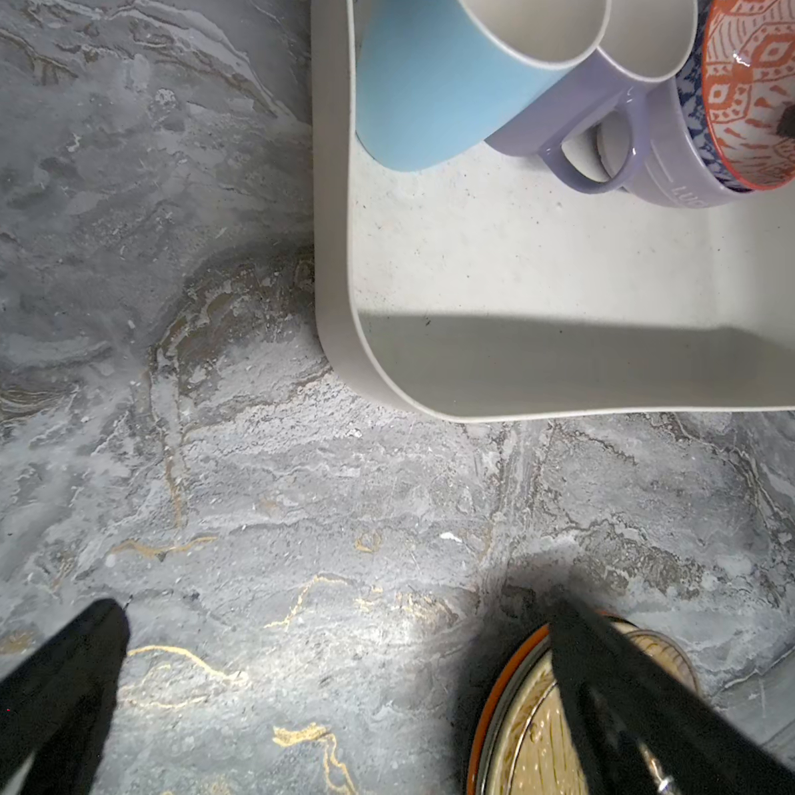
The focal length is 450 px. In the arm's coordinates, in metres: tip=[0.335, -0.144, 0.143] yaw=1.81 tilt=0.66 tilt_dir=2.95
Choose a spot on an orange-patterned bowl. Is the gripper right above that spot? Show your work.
Orange-patterned bowl: pixel (766, 38)
Where the gripper would land: (250, 516)
Offset right in the picture: about 0.297 m
Offset up in the picture: about 0.262 m
Picture right, in the arm's axes = (cos(yaw), sin(yaw)) = (cos(1.81), sin(1.81)) = (-0.237, 0.972)
Picture up, in the arm's axes = (-sin(yaw), cos(yaw)) = (-0.972, -0.237)
Move = offset right * picture right + offset up * picture up = 0.297 * (-0.237, 0.972) + 0.262 * (-0.972, -0.237) = (-0.325, 0.227) m
Goal = tip + move = (0.335, -0.144) + (-0.325, 0.227) = (0.010, 0.083) m
Distance to move = sqrt((-0.325)^2 + 0.227^2) = 0.396 m
Lined up (within 0.02 m)? 0.396 >= 0.02, so no
